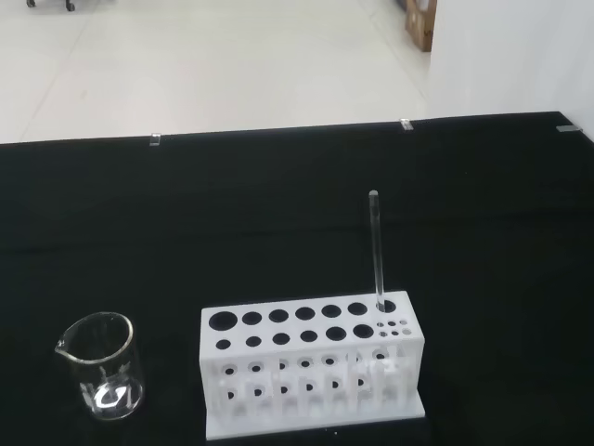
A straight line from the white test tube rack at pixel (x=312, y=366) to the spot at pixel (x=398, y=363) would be 0.09 metres long.
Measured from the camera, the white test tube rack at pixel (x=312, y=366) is 0.59 metres away.
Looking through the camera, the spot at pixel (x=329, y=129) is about 1.14 metres away.
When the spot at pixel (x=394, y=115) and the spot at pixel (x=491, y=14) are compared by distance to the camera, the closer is the spot at pixel (x=491, y=14).
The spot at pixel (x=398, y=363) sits 0.60 metres from the camera.
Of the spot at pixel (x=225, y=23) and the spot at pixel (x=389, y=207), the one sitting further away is the spot at pixel (x=225, y=23).
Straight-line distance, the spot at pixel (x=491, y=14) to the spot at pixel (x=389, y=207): 0.87 metres.
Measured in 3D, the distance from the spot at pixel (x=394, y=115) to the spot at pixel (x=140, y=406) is 2.37 metres.
